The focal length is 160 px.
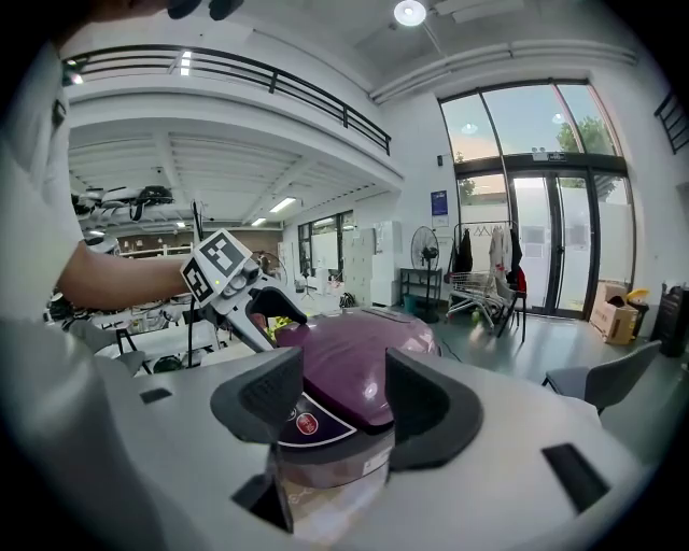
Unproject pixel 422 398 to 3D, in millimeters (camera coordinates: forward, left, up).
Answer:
(64, -38, -63)

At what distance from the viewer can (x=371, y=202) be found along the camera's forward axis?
3719 mm

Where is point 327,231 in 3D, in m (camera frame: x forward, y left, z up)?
(5.317, 0.582, 1.290)

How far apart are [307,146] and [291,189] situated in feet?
6.830

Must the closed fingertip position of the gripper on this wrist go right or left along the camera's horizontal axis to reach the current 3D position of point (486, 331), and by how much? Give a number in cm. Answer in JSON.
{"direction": "right", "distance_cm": 193.9}

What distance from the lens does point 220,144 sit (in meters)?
1.509

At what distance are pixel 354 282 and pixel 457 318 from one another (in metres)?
2.254

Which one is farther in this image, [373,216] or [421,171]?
[373,216]

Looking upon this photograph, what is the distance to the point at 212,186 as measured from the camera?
2.608 m

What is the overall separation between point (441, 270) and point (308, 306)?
3202 mm

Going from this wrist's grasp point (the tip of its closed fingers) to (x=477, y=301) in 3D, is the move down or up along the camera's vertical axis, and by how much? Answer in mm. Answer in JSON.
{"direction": "down", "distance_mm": 380}

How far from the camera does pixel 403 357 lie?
0.242ft

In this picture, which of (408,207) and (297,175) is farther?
(408,207)

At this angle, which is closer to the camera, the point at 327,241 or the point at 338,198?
the point at 338,198

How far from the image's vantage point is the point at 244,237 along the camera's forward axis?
5312 mm

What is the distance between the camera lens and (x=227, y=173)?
2.295m

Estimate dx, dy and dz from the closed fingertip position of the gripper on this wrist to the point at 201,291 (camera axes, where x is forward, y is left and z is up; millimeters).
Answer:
(69, 185, 26)

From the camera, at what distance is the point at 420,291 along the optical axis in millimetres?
3019

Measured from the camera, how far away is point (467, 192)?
95.26 inches

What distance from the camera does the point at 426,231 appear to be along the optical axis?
2861 mm

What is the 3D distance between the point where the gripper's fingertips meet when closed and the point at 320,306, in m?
4.117

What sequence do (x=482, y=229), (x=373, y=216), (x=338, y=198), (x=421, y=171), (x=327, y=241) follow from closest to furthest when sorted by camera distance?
(x=482, y=229), (x=421, y=171), (x=373, y=216), (x=338, y=198), (x=327, y=241)

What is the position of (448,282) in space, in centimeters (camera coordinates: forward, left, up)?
(258.8, -181.2, -20.9)

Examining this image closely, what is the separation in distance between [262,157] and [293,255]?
154.29 inches

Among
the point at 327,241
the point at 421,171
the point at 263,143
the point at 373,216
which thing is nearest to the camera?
the point at 263,143

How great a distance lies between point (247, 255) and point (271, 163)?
114.67 inches

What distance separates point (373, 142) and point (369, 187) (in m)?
1.067
